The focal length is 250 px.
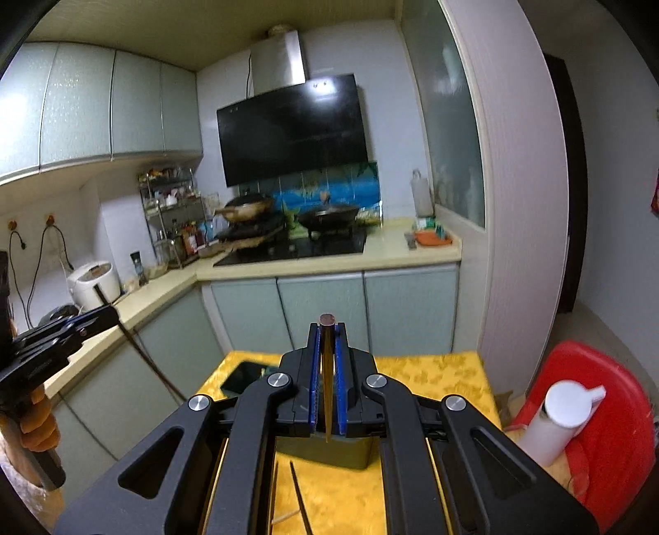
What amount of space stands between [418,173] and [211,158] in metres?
1.31

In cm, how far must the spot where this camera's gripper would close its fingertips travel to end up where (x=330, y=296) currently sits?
91.2

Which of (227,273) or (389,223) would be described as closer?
(227,273)

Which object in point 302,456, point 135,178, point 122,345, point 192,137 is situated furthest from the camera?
point 192,137

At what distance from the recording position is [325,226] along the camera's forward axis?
1135mm

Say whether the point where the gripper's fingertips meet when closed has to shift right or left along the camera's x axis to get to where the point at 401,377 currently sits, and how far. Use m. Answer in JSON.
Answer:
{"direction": "right", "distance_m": 0.160}

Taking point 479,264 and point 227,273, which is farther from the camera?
point 227,273

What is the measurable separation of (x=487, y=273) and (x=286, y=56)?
1526 millimetres

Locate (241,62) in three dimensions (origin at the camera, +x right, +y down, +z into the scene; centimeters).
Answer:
(-56.3, -137.4, 118.4)

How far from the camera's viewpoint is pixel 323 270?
1005 millimetres

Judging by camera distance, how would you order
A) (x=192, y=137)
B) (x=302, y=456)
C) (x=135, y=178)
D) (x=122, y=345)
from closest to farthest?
(x=302, y=456) < (x=122, y=345) < (x=135, y=178) < (x=192, y=137)

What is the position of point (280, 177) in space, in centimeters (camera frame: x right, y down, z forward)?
(-28.1, -55.6, 144.9)

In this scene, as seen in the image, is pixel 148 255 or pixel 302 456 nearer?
pixel 302 456

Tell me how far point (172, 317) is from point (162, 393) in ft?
1.13

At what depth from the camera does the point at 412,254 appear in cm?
93.6

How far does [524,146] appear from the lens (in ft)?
1.53

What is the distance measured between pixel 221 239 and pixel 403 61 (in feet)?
4.76

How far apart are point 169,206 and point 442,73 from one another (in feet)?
4.94

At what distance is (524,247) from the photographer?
565mm

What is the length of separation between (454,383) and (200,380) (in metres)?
1.15

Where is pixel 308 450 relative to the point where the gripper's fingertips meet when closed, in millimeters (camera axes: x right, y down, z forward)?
(-30, 239, 185)

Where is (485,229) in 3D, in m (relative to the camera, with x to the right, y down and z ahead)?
(0.444, -0.113, 0.606)

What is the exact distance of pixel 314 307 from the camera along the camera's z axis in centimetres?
107.1

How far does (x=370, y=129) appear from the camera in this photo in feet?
4.12

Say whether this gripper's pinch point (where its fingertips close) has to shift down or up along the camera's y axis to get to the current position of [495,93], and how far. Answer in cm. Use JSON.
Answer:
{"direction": "up", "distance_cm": 50.3}

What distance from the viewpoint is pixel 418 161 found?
4.184 feet

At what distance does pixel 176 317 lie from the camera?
0.98 m
